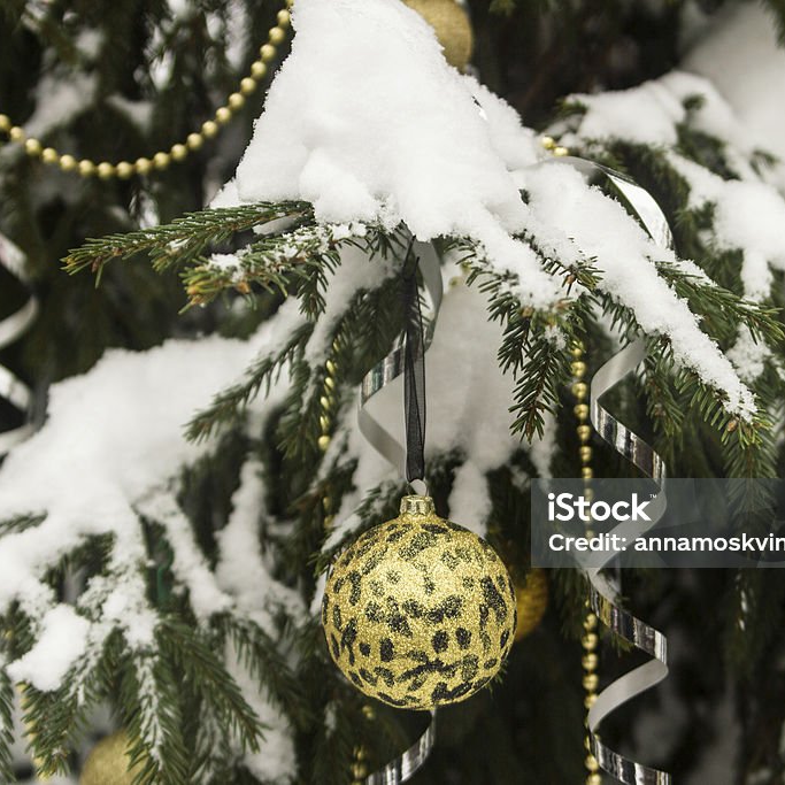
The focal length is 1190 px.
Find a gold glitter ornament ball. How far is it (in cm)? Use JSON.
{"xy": [418, 610], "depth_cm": 48.3}
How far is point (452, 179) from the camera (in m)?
0.47
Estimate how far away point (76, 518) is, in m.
0.64
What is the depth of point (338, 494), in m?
0.62
